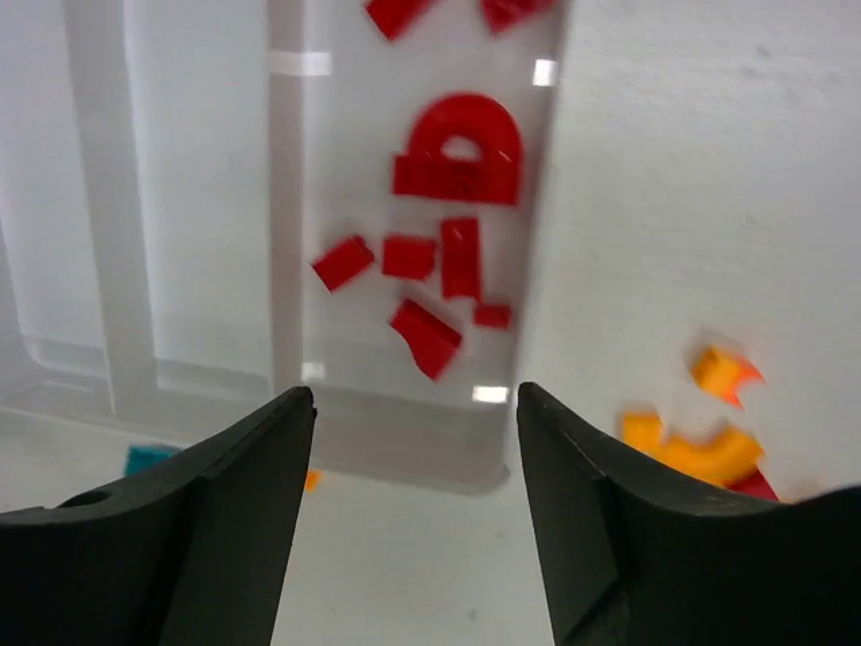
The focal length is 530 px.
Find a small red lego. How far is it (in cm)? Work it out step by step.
Location: (347, 259)
Endpoints: (320, 279), (366, 246)
Size in pixels = √((366 - 320)² + (279 - 246)²) = 57 px
Actual size ≈ 2.4 cm
Distance = focal length × actual size / size in pixels = 530 × 2.4 / 57 = 22.3 cm
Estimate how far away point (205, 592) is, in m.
0.080
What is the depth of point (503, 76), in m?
0.198
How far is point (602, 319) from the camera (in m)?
0.226
